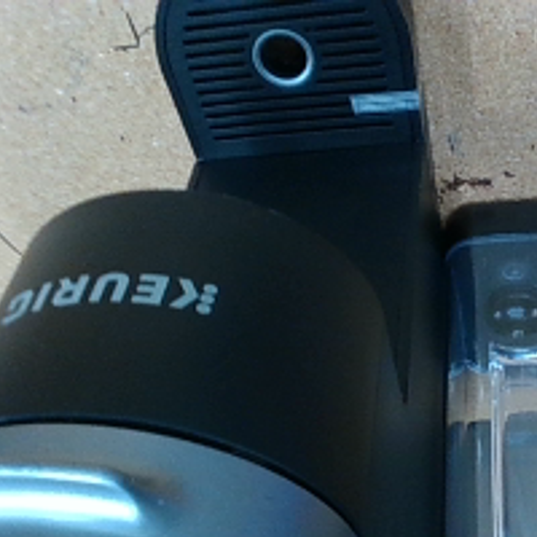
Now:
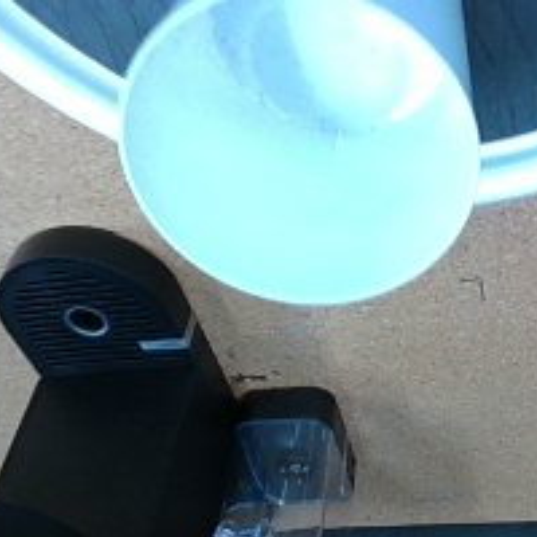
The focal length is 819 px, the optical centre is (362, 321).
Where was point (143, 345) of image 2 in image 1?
[356, 103]
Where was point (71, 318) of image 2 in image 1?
[261, 52]
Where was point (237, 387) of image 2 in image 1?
[446, 200]
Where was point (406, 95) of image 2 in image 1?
out of view
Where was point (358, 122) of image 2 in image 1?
out of view
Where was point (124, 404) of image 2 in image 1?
[328, 186]
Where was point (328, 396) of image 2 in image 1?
out of view
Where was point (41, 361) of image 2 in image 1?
[204, 131]
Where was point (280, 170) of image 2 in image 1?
out of view
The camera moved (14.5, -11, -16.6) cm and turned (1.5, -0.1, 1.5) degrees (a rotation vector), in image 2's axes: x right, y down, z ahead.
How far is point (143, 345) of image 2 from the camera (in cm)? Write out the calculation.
In image 1: (356, 103)
Lens distortion: small
Without the rotation = (356, 103) rotated by (-1.5, 0.1, -1.5) degrees = (352, 126)
Disparity in y = 126 − 345 = -219 px
Pixels from centre = 126 − 321 = -195 px
Depth = (focal length × move down − pixels from centre × move ahead) / disparity = (819 × (-11) − (-195) × (-16.6)) / (-219) = (-9009 − 3237) / (-219) = -12246 / (-219) = 55.9 cm
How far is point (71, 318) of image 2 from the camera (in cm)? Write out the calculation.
In image 1: (261, 52)
Lens distortion: small
Without the rotation = (261, 52) rotated by (-1.5, 0.1, -1.5) degrees = (257, 78)
Disparity in y = 78 − 318 = -240 px
Pixels from centre = 78 − 321 = -243 px
Depth = (focal length × move down − pixels from centre × move ahead) / disparity = (819 × (-11) − (-243) × (-16.6)) / (-240) = (-9009 − 4033.8) / (-240) = -13042.8 / (-240) = 54.3 cm
